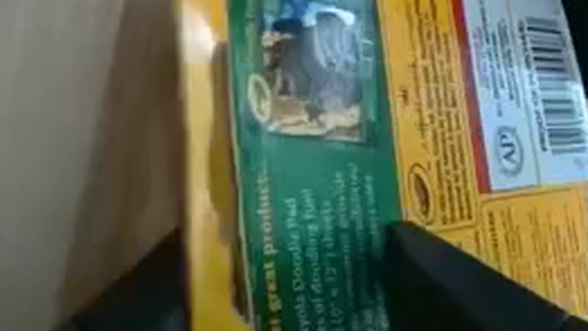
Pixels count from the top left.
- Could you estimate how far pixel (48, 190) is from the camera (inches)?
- 3.9 inches
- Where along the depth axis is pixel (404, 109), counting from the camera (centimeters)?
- 12.2 centimeters
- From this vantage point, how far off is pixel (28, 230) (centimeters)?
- 9.6 centimeters
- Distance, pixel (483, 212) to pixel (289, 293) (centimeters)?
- 4.5 centimeters
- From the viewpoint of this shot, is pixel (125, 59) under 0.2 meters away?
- yes
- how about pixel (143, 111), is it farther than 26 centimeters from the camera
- no
